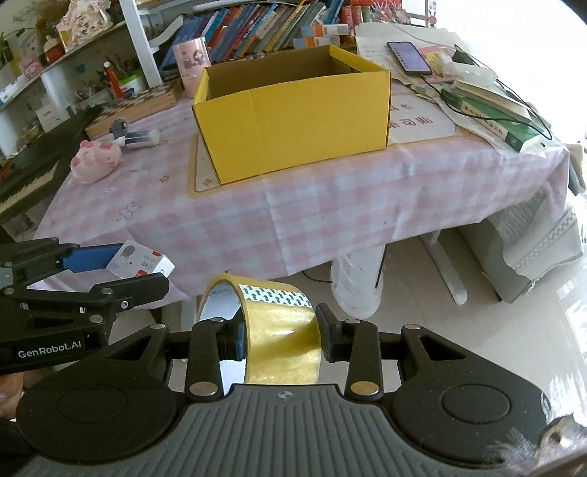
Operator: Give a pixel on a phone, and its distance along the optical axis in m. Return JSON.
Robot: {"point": [409, 57], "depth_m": 0.516}
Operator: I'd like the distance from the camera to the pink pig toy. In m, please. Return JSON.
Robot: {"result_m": 0.401}
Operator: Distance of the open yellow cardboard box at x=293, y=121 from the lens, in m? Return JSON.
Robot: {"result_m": 0.299}
